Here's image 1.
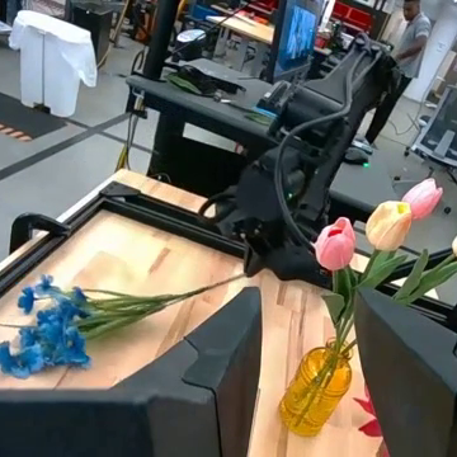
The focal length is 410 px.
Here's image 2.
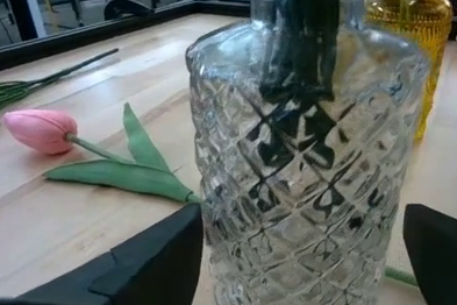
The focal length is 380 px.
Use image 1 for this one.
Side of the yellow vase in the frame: right.
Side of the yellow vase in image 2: right.
